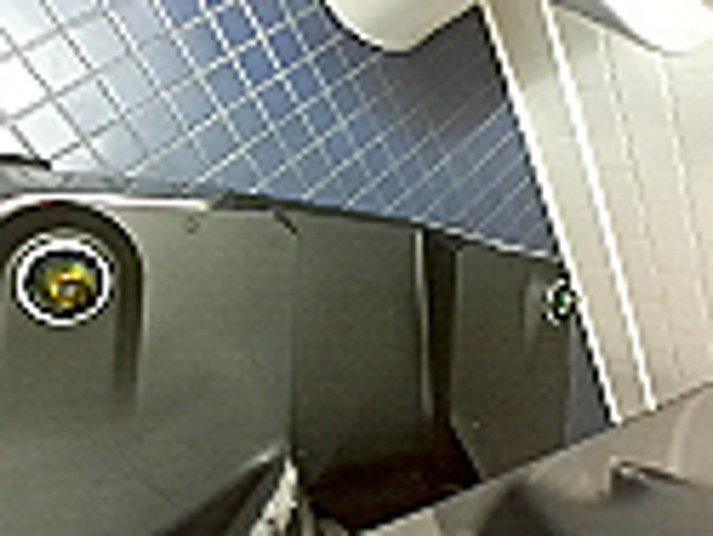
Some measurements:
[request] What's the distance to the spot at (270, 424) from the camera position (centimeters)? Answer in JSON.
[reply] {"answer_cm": 40.4}
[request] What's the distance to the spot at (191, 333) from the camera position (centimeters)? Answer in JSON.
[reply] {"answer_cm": 37.4}
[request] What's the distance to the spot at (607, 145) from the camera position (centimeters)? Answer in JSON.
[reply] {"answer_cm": 91.6}
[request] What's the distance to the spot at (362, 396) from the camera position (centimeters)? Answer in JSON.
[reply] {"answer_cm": 49.2}
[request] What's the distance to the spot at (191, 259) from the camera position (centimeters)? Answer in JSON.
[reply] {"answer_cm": 37.3}
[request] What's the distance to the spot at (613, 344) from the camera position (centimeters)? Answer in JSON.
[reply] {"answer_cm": 120.9}
